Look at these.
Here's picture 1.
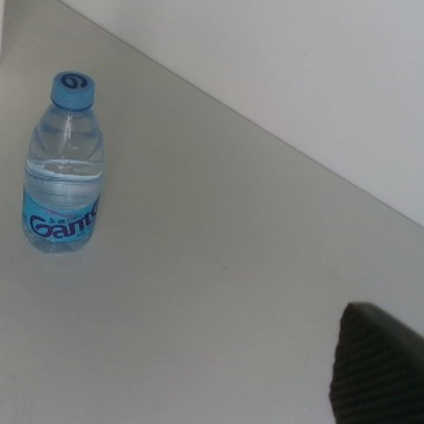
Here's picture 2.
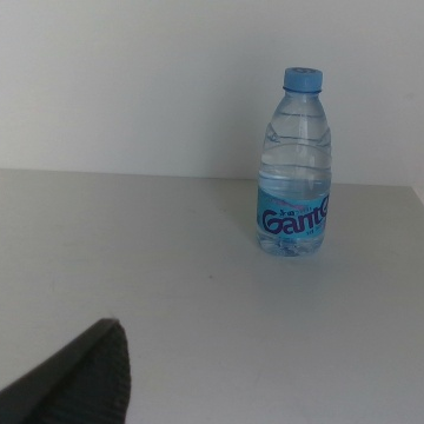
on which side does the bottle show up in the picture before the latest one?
left
